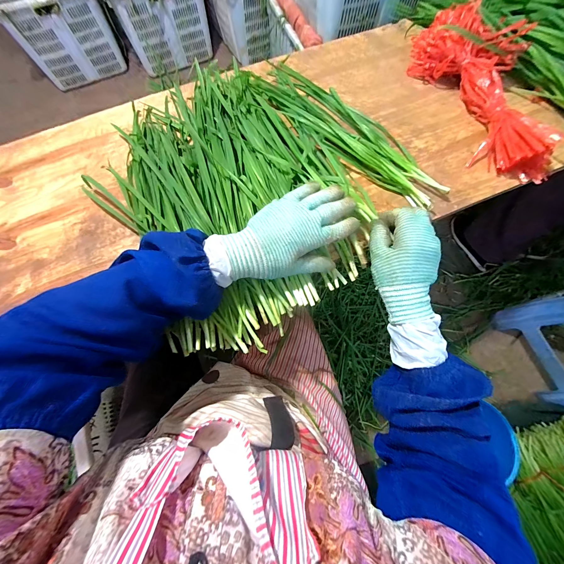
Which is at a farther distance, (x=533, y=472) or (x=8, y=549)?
(x=533, y=472)

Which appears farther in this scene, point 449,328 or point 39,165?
point 449,328

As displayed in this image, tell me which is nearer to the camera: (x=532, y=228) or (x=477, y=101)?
(x=477, y=101)

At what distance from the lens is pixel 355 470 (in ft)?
1.32

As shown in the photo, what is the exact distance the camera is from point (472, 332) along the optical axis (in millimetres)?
907

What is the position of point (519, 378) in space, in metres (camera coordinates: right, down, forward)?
(0.794, 0.321, 0.832)

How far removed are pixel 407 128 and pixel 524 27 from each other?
223 mm

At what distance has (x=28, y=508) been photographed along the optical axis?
0.16 m

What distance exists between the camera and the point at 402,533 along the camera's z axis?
21.0 centimetres

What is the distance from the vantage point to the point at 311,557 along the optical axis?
179 mm

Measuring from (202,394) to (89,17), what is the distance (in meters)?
1.78

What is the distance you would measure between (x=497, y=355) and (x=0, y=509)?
1.18 meters

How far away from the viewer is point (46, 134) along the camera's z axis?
0.46 meters

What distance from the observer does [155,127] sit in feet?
1.43

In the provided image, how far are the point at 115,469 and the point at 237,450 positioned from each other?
0.386ft

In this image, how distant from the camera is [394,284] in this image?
0.915 feet

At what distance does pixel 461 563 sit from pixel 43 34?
6.845 feet

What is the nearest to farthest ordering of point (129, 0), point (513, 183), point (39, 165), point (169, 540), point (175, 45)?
point (169, 540) < point (513, 183) < point (39, 165) < point (129, 0) < point (175, 45)

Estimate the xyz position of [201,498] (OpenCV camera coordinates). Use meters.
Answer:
(-0.069, 0.183, 0.211)

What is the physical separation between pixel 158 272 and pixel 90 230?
235 millimetres

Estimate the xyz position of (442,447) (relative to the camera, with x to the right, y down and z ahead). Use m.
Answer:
(0.169, 0.175, 0.264)

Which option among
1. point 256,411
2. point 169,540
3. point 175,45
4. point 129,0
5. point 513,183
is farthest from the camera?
point 175,45

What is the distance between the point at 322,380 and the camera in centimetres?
47.9
